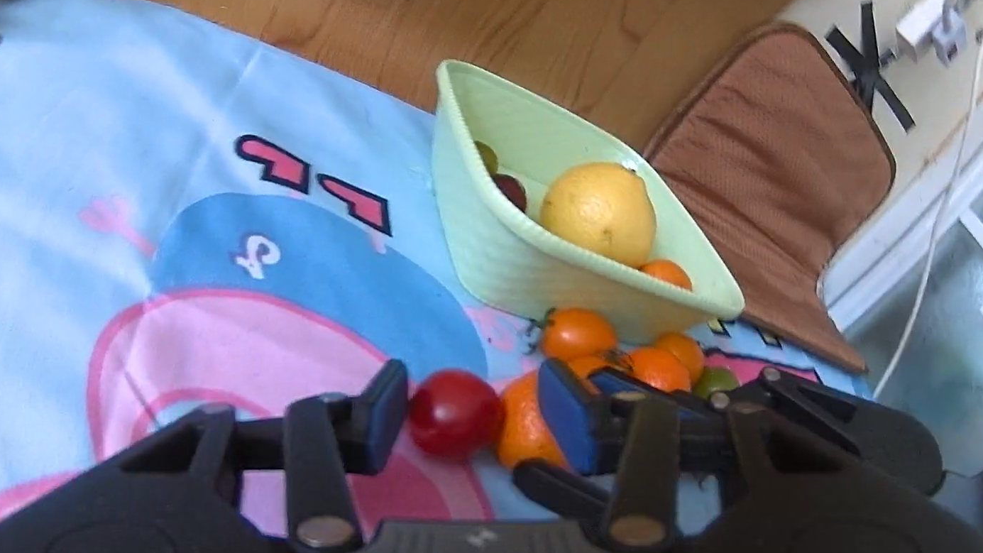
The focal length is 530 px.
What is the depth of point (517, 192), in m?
0.280
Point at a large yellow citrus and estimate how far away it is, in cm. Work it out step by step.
Position in the image: (600, 214)
Endpoints: (550, 184), (656, 230)
Size in pixels = √((656 − 550)² + (230 − 184)²) = 116 px
True size ≈ 6.1 cm
Depth = focal length × true size ÷ size in pixels = 530 × 6.1 ÷ 116 = 27.9 cm
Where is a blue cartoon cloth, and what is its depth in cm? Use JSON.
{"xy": [113, 118], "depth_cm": 18.1}
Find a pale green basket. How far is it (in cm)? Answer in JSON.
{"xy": [511, 253], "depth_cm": 20.5}
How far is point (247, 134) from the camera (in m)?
0.224
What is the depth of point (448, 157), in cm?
24.5
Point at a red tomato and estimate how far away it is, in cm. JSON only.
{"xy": [454, 412], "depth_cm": 15.4}
